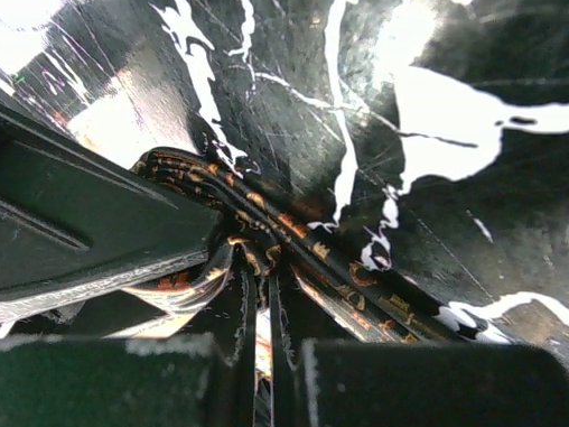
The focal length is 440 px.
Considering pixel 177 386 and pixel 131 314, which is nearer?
pixel 177 386

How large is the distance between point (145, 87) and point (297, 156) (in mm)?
55

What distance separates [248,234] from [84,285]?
1.85 inches

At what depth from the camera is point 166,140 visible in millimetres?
145

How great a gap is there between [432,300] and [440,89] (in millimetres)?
63

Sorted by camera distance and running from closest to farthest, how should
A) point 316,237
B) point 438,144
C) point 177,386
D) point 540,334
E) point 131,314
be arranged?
point 177,386, point 438,144, point 540,334, point 316,237, point 131,314

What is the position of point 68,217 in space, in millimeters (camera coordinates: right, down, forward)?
(-60, 1, 119)

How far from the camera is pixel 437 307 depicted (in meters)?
0.098

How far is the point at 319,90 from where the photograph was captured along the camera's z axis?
0.061 m

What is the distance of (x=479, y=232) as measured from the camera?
63 millimetres

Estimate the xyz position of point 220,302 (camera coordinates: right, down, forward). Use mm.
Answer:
(-15, 20, 100)

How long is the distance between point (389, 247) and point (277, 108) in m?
0.037

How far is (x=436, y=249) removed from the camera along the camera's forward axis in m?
0.076

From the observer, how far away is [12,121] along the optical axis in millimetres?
121

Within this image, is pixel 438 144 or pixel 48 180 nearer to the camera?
pixel 438 144

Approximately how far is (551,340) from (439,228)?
0.092 feet

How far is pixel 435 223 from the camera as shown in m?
0.070

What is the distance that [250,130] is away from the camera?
0.296 feet

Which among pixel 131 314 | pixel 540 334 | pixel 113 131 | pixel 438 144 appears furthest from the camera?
pixel 113 131

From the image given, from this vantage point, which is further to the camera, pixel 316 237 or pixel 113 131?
pixel 113 131

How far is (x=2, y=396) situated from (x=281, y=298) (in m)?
0.074

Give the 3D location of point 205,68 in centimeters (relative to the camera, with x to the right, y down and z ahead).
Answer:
(-1.5, -2.7, 8.0)

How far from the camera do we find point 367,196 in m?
0.078
